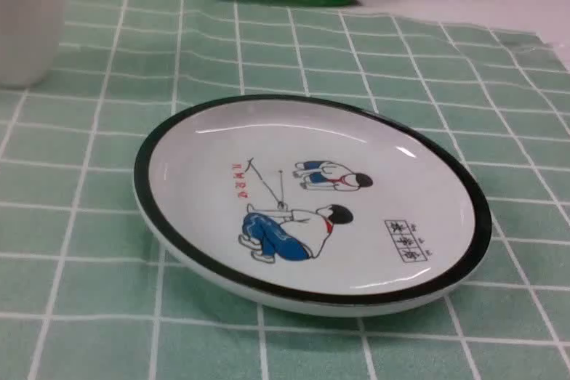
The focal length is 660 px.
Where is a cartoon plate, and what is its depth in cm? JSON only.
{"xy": [312, 203], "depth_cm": 37.9}
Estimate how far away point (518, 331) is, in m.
0.330
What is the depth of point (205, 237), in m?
0.342
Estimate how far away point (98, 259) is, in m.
0.328
